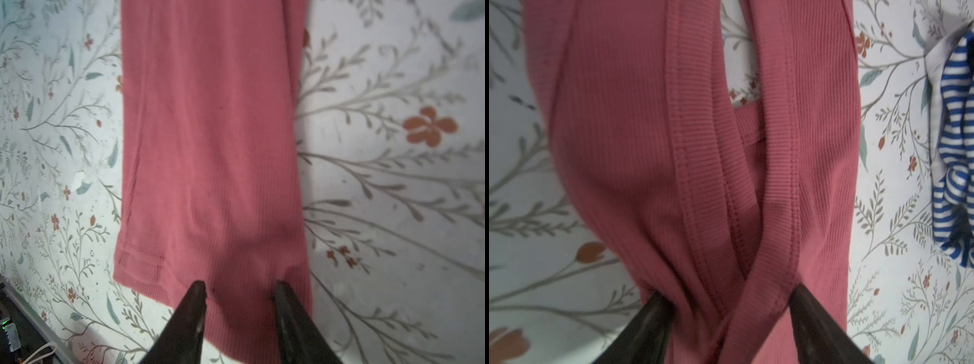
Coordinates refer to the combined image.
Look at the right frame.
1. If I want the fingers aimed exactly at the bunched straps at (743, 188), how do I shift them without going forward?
0.5 cm right, 4.1 cm up
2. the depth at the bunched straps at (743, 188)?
9.7 cm
